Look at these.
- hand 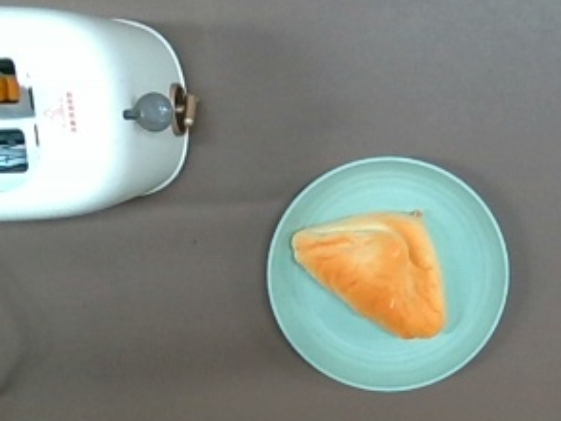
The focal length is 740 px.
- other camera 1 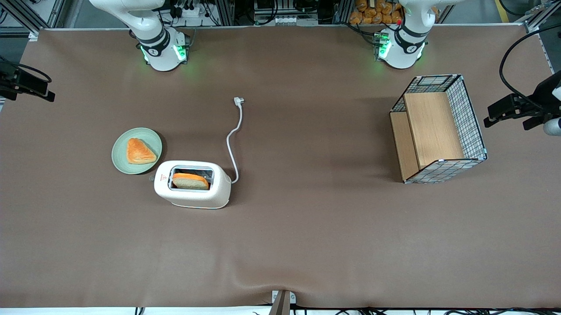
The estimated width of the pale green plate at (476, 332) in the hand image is 20.1 centimetres.
